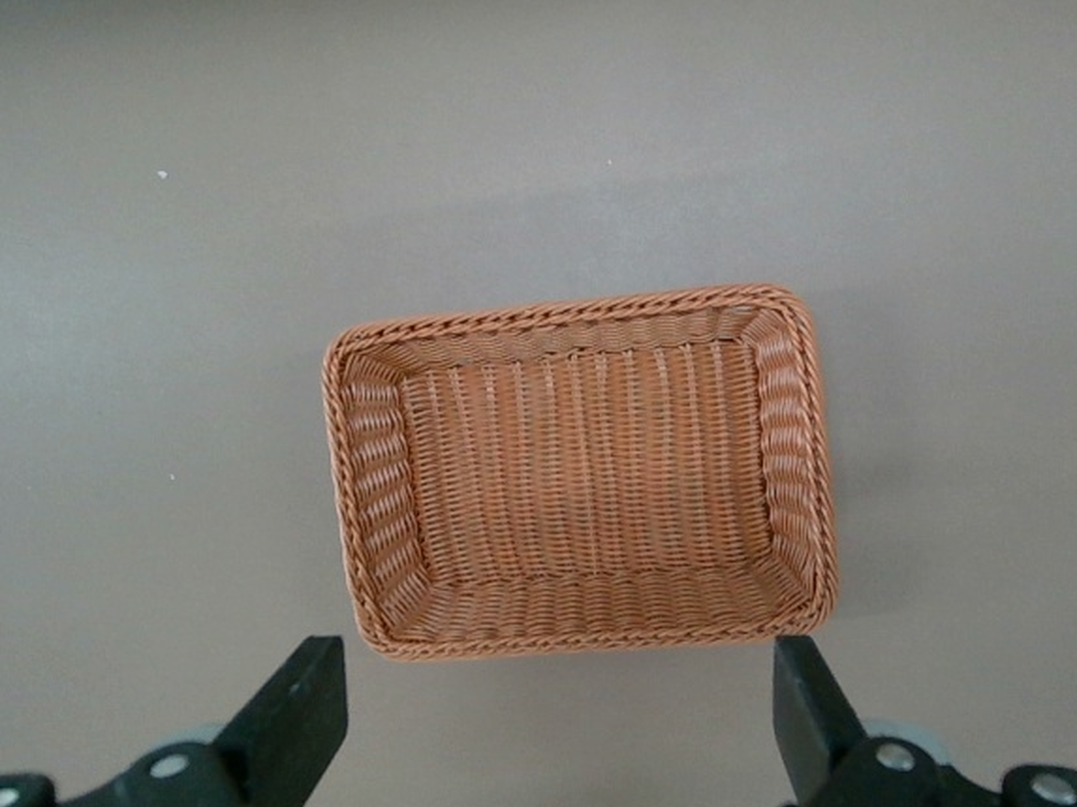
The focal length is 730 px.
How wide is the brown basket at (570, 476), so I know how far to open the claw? roughly 236 millimetres
